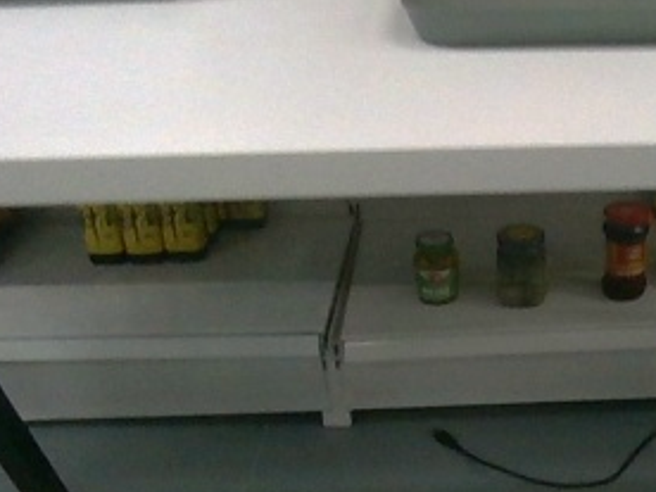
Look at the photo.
[request] Seen from the camera, which is farther off, the point at (222, 286) or the point at (295, 160)?
[reply] The point at (222, 286) is deeper.
[request] Could you estimate how far the point at (576, 471) is from the camera? A rough figure will do.
[reply] About 1.3 m from the camera.
[request] Let me know the depth of the point at (360, 424). A rough figure will do.
[reply] Looks like 1.4 m.
[request] How far apart are the point at (360, 424) and the point at (576, 471) in real space, point to point? A rough figure will do.
[reply] My estimate is 0.3 m.
[request] Distance from camera to the point at (438, 91): does it exceed 0.2 m? True or false?
[reply] true
